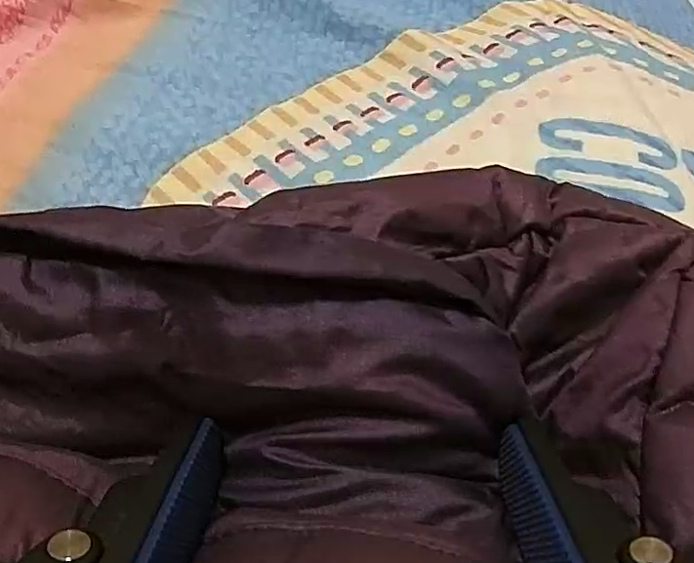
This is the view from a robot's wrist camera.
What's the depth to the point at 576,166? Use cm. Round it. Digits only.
17

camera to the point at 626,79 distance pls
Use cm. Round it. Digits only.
20

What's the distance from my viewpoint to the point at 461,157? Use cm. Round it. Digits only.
18

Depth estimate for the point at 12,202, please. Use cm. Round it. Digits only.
17

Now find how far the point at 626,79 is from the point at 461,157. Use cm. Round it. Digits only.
8

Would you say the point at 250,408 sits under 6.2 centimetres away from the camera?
no

